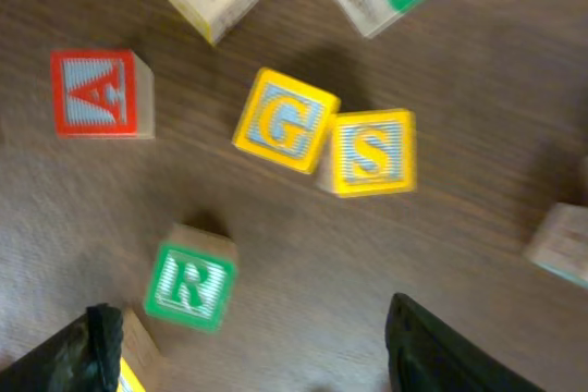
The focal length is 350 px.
Determine the physical width of the cube @ (x=194, y=273). Measure in centimeters. Just the number.

3.1

how wide the block @ (x=102, y=77) is? Measure in centimeters. Just the number.

3.8

